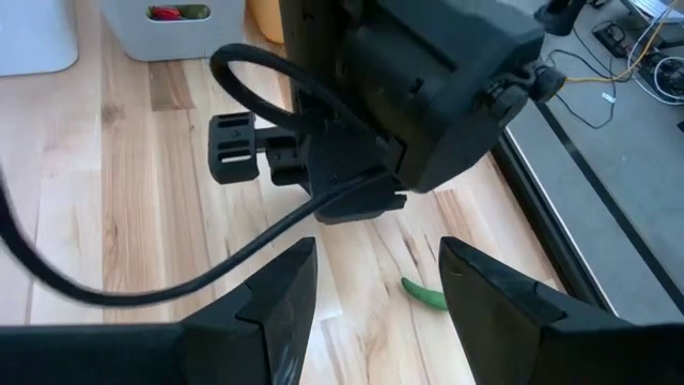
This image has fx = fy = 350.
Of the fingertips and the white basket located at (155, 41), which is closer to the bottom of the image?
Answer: the fingertips
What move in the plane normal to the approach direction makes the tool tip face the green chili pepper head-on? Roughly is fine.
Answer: right by 2 inches / down by 5 inches
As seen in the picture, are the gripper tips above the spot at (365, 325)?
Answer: yes
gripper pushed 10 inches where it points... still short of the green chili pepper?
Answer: no
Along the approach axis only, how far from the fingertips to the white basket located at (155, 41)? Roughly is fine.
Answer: 11 inches
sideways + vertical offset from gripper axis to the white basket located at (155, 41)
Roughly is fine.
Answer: left by 8 inches / up by 3 inches
